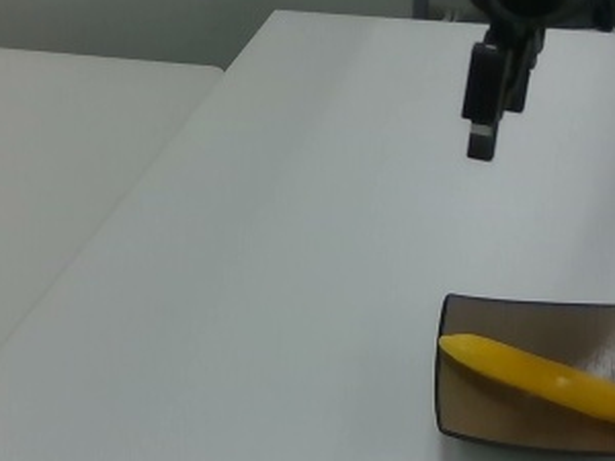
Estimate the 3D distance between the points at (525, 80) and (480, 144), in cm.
10.1
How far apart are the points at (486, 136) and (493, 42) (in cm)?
7.5
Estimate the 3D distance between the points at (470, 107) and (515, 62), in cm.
5.4
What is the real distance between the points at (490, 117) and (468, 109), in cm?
1.9
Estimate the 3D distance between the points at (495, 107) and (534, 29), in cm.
8.7
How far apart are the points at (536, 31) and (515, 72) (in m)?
0.04
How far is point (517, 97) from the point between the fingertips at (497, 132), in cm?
4.6
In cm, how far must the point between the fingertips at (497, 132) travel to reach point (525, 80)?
5.3
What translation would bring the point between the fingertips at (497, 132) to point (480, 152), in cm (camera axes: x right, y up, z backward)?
-2.4, -2.4, 4.6
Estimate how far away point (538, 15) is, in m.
0.95
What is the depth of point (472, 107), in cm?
97.3
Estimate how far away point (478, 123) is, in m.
0.99
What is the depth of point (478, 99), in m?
0.99
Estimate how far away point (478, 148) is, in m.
1.01
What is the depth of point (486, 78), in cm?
95.4
